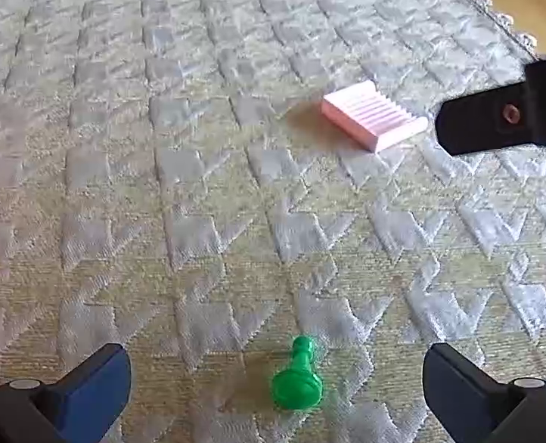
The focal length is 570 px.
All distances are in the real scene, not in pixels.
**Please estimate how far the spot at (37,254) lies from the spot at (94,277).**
0.029 m

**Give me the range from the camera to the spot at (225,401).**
0.179 m

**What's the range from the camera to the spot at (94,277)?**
0.211 m

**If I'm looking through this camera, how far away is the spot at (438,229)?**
0.242 m

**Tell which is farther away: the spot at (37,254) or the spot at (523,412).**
the spot at (37,254)

